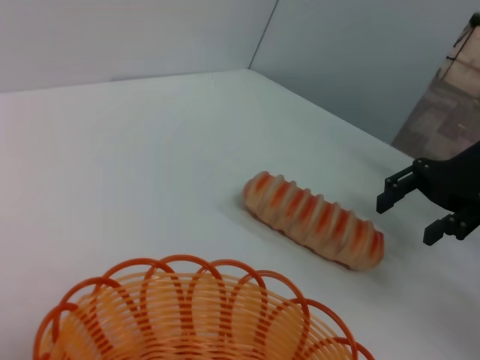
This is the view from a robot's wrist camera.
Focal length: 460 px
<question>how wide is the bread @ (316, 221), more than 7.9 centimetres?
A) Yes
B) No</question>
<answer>B) No</answer>
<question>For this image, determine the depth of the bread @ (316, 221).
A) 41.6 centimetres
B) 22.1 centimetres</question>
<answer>A) 41.6 centimetres</answer>
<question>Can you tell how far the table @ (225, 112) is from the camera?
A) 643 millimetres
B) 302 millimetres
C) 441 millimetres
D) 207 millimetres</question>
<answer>A) 643 millimetres</answer>
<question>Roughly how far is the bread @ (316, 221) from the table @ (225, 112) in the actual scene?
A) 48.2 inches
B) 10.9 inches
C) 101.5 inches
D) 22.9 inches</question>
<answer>B) 10.9 inches</answer>
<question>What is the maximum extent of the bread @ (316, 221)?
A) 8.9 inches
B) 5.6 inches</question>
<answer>B) 5.6 inches</answer>
